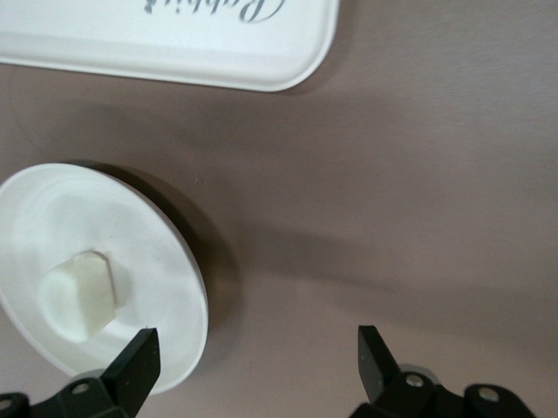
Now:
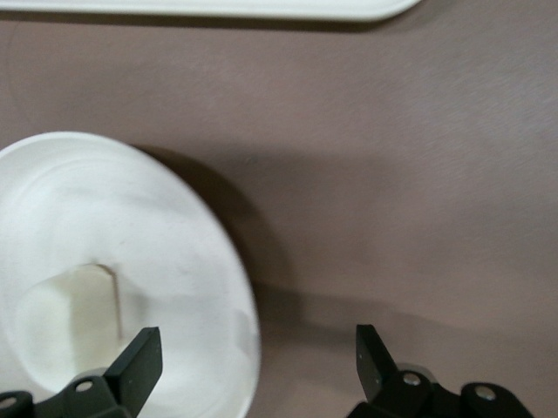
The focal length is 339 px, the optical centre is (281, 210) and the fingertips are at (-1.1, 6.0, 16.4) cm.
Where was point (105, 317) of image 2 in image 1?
[103, 289]
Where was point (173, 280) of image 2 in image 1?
[149, 264]
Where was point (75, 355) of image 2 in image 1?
[83, 317]
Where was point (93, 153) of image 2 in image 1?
[83, 174]
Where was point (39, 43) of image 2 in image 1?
[33, 85]
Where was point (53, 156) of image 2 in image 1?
[53, 175]
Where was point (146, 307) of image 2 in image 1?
[133, 282]
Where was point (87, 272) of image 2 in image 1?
[87, 259]
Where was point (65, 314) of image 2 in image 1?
[74, 290]
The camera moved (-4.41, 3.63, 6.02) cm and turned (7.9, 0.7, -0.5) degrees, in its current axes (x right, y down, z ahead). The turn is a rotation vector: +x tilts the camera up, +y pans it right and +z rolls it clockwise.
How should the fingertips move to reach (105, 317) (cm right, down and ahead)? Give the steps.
In image 1: (103, 289)
Lens distortion: small
With the camera's turn undone = (103, 289) rotated by (-7.9, -0.7, 0.5) degrees = (89, 339)
Disparity in y = 339 - 317 = 22 px
Pixels from centre = 339 - 210 = 129 px
Depth = (focal length * move down - pixels from centre * move ahead) / disparity = (339 * 3.63 - 129 * 6.02) / 22 = (1230.57 - 776.58) / 22 = 453.99 / 22 = 20.6 cm
Right of the camera = (x - centre x) * depth / focal length = (105 - 281) * 20.6 / 339 = -10.7 cm
Down from the camera = (y - centre y) * depth / focal length = (317 - 210) * 20.6 / 339 = 6.5 cm
From the fingertips = (right, down, depth) - fingertips = (-10.7, 6.5, 20.6) - (-1.1, 6.0, 16.4) = (-9.6, 0.5, 4.2) cm
If I closed now, would that point be between the fingertips? no
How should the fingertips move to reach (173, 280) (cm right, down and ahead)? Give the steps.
In image 1: (149, 264)
Lens distortion: small
With the camera's turn undone = (149, 264) rotated by (-7.9, -0.7, 0.5) degrees = (139, 312)
Disparity in x = 139 - 173 = -34 px
Pixels from centre = 139 - 281 = -142 px
Depth = (focal length * move right - pixels from centre * move ahead) / disparity = (339 * (-4.41) - (-142) * 6.02) / (-34) = (-1494.99 - (-854.84)) / (-34) = -640.15 / (-34) = 18.8 cm
Right of the camera = (x - centre x) * depth / focal length = (173 - 281) * 18.8 / 339 = -6.0 cm
Down from the camera = (y - centre y) * depth / focal length = (280 - 210) * 18.8 / 339 = 3.9 cm
From the fingertips = (right, down, depth) - fingertips = (-6.0, 3.9, 18.8) - (-1.1, 6.0, 16.4) = (-4.9, -2.1, 2.4) cm
If I closed now, would that point be between the fingertips? no
